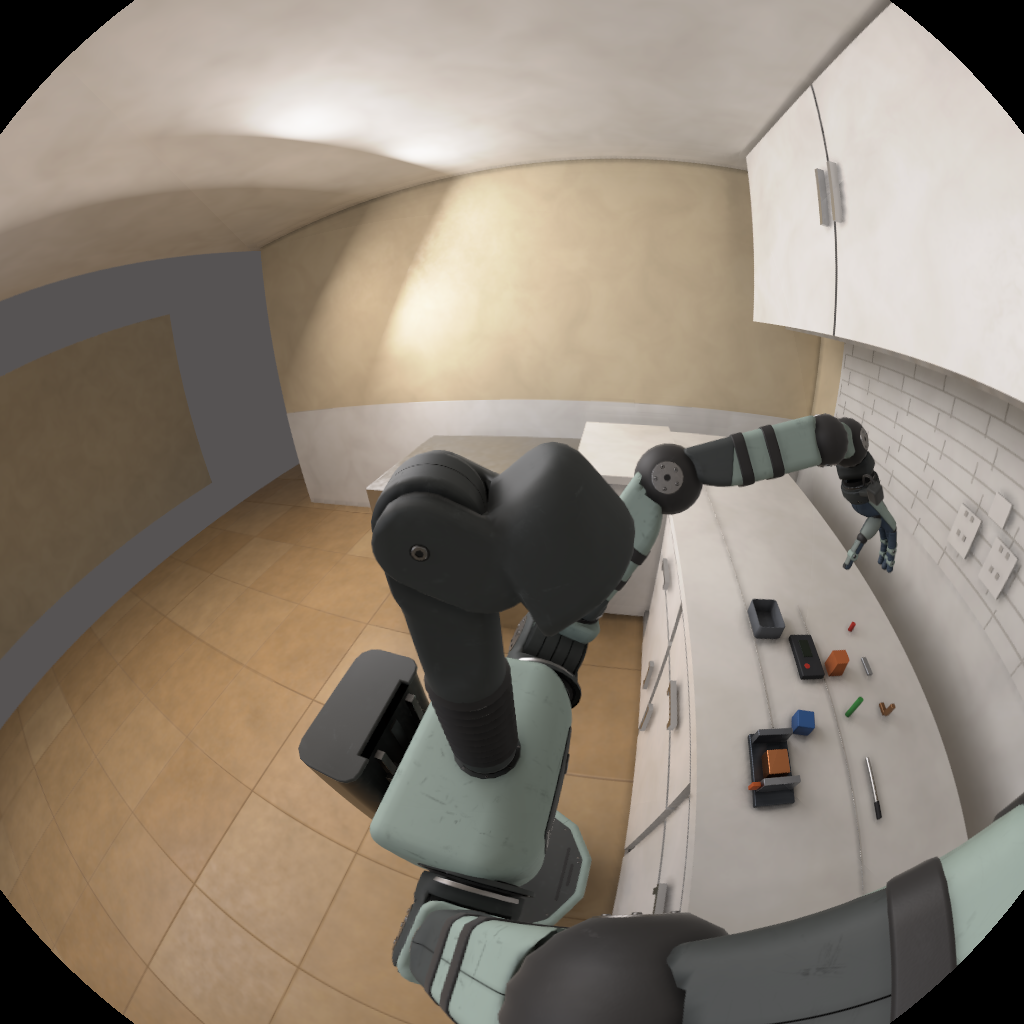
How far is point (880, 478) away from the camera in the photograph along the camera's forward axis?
128.3 cm

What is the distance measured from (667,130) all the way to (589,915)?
3.426m

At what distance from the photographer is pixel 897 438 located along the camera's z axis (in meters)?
1.128

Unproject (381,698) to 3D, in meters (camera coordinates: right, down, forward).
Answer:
(-0.150, 0.215, 0.388)

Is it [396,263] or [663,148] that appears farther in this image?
[396,263]

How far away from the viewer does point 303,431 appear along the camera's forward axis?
10.823 feet

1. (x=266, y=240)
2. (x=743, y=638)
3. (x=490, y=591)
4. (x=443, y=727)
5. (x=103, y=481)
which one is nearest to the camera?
(x=490, y=591)

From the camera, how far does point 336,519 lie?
336.8cm

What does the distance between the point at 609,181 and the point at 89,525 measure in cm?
634.1

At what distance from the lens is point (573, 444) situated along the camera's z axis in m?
2.231

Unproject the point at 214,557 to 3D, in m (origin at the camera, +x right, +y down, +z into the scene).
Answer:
(-2.848, 0.436, 2.885)

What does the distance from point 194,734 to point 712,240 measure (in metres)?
4.217

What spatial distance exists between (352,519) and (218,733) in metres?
2.258

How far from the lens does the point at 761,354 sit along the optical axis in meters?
2.007

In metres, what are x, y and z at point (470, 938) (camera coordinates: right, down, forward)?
(-0.021, 0.220, 0.108)

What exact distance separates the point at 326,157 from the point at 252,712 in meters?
3.015

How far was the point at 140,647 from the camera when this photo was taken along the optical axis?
1.824 metres

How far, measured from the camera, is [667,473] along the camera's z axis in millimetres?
426

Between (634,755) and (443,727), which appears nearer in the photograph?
(443,727)

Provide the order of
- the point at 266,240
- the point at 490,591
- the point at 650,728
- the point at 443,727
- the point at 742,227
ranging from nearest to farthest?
1. the point at 490,591
2. the point at 443,727
3. the point at 650,728
4. the point at 742,227
5. the point at 266,240

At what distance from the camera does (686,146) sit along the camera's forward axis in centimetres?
128.7

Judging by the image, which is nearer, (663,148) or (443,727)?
(443,727)

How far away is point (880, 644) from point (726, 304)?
6.992ft
